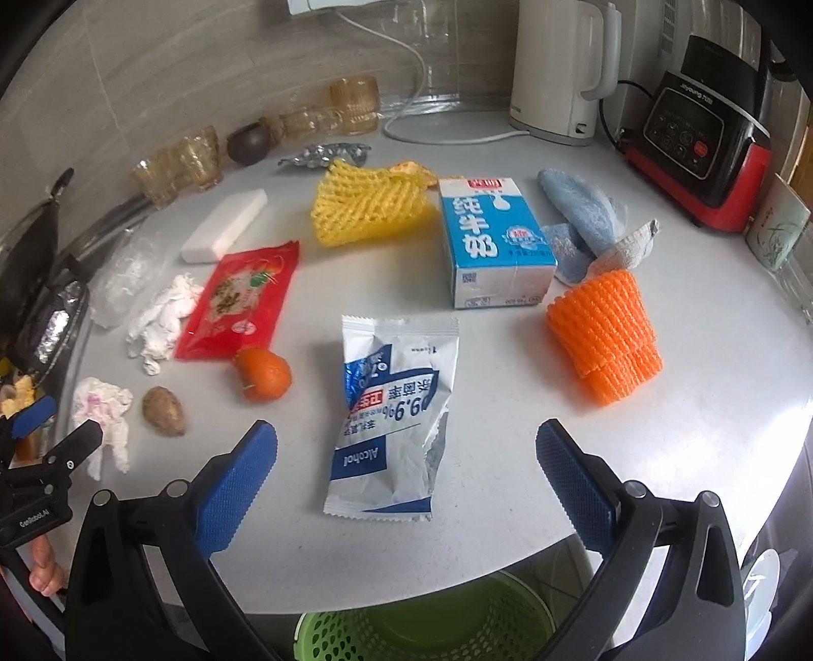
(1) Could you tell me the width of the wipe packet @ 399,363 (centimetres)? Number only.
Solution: 5.1
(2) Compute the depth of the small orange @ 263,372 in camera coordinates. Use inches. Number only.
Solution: 6.4
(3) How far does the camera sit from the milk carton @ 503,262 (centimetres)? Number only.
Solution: 17.2
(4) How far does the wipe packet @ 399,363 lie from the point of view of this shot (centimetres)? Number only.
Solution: 16.3
